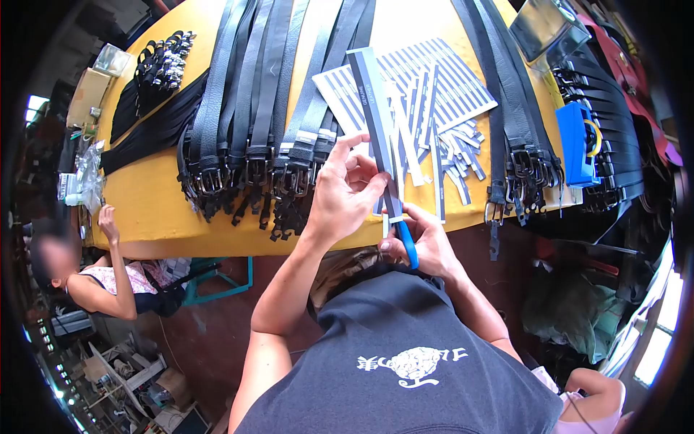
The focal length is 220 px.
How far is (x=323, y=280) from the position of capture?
0.562 meters

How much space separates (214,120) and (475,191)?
1.834ft

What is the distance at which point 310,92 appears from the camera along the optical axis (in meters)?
0.382

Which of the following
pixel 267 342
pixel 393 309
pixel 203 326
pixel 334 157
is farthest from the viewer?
pixel 203 326

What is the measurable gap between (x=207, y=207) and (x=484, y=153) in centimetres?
62.2

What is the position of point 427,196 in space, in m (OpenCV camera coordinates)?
(0.145, -0.050, 0.402)

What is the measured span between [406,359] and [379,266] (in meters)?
0.332

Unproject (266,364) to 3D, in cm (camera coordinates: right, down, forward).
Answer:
(-11.1, 18.7, 23.6)

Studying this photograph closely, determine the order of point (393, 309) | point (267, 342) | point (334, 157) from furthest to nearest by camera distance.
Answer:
point (393, 309)
point (267, 342)
point (334, 157)

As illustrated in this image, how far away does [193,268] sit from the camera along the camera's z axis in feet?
2.723

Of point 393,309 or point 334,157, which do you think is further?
point 393,309

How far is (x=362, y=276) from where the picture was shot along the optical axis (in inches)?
21.05

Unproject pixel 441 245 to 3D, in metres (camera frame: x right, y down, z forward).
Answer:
(0.122, 0.031, 0.281)

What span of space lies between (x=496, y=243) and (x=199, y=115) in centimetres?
69.3

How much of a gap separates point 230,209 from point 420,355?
0.472m

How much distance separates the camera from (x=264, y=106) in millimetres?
403

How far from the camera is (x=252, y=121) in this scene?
405mm

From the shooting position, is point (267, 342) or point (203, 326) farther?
point (203, 326)

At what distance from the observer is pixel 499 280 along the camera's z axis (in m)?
1.428

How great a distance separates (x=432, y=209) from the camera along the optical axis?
0.403m

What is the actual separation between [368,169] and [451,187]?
0.705ft

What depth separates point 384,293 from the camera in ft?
1.301
